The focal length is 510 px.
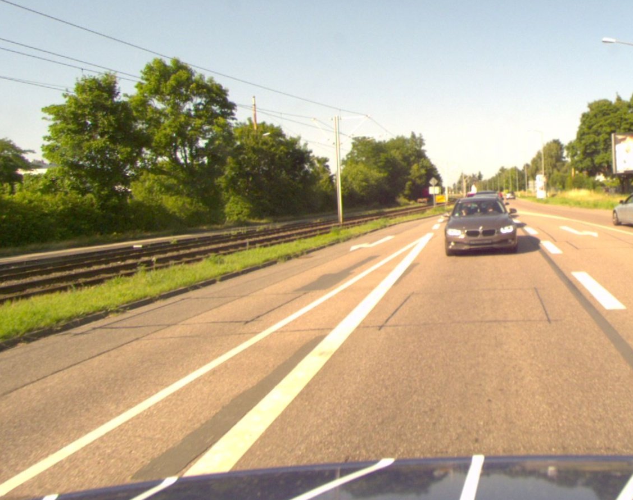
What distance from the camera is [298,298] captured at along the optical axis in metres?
9.74

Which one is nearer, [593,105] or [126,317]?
[126,317]

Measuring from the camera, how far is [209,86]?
38.1m

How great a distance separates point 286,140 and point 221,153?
12682mm

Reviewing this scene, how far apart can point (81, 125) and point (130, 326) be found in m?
25.5

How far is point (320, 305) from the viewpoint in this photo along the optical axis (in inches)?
351

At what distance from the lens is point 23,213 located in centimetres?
2846

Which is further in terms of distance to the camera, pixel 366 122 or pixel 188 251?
pixel 366 122

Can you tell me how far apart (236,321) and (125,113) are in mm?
27109

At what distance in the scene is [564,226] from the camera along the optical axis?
67.1 feet

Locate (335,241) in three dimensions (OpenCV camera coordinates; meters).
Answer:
(0.88, -0.31, 19.92)

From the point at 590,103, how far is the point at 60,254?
69381 millimetres

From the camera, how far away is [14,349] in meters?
8.02

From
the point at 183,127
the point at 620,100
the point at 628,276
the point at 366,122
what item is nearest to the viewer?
the point at 628,276

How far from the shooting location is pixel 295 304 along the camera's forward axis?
9255 millimetres

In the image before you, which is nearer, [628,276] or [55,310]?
[628,276]

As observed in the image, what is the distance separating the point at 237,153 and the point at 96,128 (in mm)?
10970

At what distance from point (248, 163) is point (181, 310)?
37223 millimetres

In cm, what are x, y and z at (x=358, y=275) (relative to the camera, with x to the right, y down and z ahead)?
(102, 56, 1172)

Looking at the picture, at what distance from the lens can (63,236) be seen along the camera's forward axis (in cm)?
3033

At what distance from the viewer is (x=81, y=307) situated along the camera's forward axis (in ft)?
34.6

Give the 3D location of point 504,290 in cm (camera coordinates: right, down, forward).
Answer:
(311, 72, 811)

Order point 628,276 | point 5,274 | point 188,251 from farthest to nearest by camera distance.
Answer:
point 188,251, point 5,274, point 628,276
